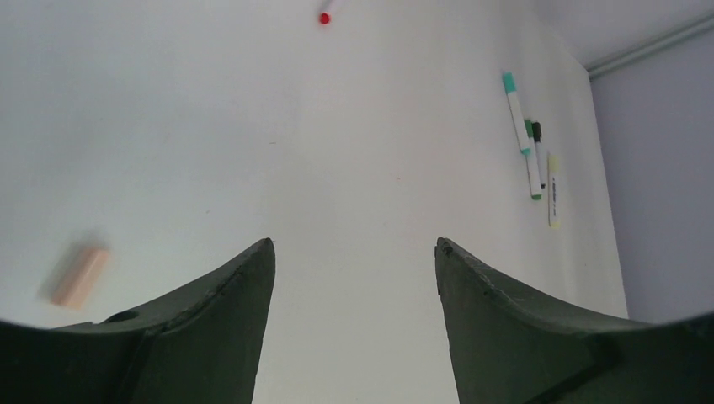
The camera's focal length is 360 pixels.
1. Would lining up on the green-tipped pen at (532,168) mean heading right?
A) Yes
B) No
A) Yes
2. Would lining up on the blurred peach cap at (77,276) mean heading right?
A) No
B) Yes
A) No
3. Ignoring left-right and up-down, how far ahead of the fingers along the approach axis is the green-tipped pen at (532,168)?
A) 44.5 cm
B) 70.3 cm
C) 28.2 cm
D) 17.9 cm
C) 28.2 cm
